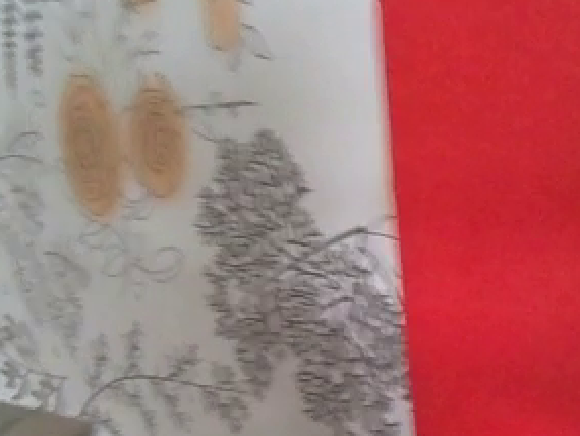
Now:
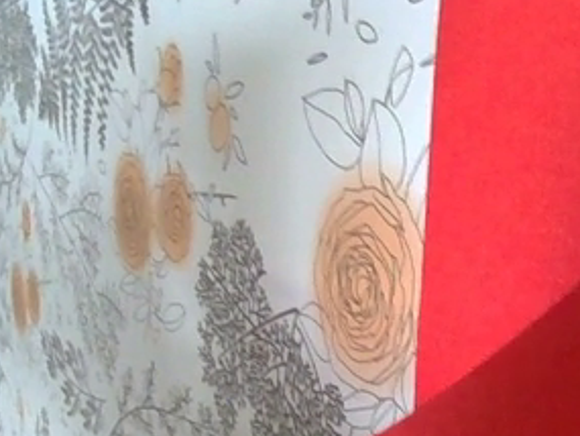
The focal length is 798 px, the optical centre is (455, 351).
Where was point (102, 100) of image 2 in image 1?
[32, 15]
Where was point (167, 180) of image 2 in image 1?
[143, 98]
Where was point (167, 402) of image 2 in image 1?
[163, 367]
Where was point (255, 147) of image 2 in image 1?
[282, 34]
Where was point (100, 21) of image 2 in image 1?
out of view
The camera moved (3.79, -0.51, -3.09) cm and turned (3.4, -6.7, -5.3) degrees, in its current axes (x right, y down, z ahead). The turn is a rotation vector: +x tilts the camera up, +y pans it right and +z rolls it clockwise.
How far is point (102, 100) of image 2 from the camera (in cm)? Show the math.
In image 1: (32, 15)
Lens distortion: too large to triangulate
Depth by eye ~ 28.2 cm
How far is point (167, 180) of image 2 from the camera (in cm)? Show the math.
In image 1: (143, 98)
Lens distortion: small
Corrected for the turn = (143, 98) rotated by (-3.4, 6.7, 5.3) degrees = (271, 135)
Disparity in x = 271 - 167 = 104 px
Pixels from centre = 271 - 455 = -184 px
Depth = (focal length * move right - pixels from centre * move ahead) / disparity = (798 * 3.79 - (-184) * (-3.09)) / 104 = (3024.42 - 568.56) / 104 = 2455.86 / 104 = 23.6 cm
